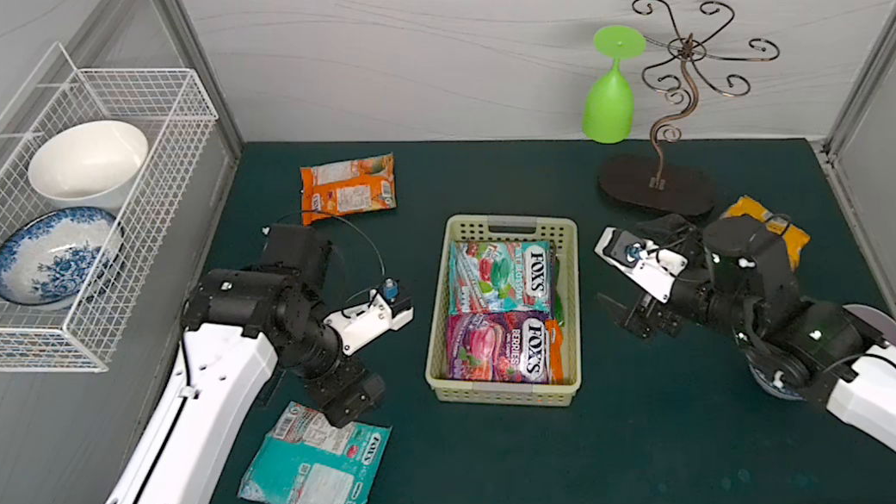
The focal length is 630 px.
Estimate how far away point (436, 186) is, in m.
1.17
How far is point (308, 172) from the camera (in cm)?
117.5
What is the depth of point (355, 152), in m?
1.22
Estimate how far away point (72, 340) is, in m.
0.56
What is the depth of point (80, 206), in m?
0.66
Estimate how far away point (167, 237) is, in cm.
70.6
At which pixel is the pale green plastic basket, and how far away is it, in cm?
(505, 308), 94.1 cm
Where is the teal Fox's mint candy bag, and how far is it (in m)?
(487, 276), 0.969 m
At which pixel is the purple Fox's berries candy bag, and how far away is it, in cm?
(503, 346), 90.7 cm
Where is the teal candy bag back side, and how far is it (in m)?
(320, 464), 0.831 m
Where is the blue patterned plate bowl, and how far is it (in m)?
(53, 257), 0.664 m
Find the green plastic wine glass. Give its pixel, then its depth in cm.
(607, 112), 97.7 cm
